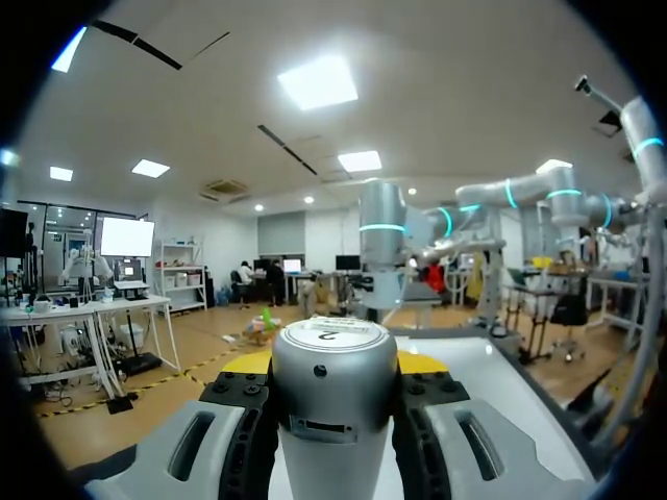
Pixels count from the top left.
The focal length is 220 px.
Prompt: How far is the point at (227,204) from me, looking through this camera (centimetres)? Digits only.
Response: 479.4

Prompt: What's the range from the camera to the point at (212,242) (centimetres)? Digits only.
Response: 488.7

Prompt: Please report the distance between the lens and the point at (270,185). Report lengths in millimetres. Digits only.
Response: 4106

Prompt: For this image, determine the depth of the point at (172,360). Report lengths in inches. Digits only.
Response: 66.5

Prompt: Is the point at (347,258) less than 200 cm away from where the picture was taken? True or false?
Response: false

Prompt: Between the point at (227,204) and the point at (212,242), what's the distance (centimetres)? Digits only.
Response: 102.2

